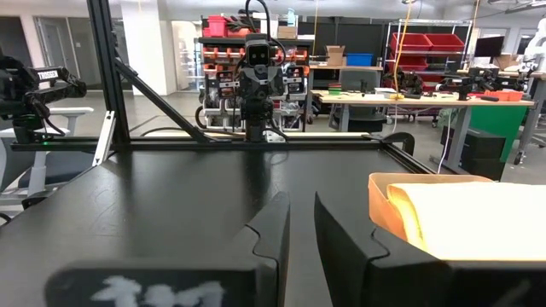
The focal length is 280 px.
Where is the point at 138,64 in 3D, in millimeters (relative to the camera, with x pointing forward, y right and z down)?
(4825, -2384, -1589)

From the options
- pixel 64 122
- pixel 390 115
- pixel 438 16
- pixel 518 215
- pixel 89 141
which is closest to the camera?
pixel 518 215

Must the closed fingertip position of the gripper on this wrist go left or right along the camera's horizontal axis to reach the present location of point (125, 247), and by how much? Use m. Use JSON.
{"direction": "left", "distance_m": 0.205}

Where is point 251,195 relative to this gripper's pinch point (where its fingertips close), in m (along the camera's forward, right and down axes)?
(0.395, -0.053, 0.056)

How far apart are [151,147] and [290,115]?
1700 mm

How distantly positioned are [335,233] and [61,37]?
245.44 inches

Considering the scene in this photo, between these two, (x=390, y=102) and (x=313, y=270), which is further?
(x=390, y=102)

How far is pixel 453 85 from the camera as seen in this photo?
2.244 m

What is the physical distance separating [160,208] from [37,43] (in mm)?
5939

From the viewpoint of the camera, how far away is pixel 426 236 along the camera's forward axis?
276 millimetres

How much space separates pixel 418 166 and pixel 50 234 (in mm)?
673

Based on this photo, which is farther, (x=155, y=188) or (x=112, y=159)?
(x=112, y=159)

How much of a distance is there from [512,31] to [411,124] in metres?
2.119

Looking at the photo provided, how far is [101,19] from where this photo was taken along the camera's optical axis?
2.082 feet

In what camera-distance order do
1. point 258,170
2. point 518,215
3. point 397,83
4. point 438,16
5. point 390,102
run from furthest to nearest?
point 438,16 > point 397,83 > point 390,102 > point 258,170 > point 518,215

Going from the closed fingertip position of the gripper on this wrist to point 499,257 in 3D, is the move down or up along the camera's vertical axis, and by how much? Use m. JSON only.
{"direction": "down", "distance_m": 0.074}

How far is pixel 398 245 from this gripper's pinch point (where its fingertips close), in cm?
4.9

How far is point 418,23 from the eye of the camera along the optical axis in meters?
3.998

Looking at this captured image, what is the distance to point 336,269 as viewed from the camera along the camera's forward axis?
0.259 ft

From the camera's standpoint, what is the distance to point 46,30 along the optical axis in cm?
460.8

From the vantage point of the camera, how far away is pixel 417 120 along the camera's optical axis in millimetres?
4166

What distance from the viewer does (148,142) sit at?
2.462 feet

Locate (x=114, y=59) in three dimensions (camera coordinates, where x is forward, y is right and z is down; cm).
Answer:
(66.7, -38.8, -23.3)

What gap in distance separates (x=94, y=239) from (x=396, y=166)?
1.982 ft

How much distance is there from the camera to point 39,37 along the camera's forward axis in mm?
4565

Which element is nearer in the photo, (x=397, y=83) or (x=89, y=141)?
(x=89, y=141)

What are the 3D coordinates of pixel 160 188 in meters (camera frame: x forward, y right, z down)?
(0.524, -0.216, 0.065)
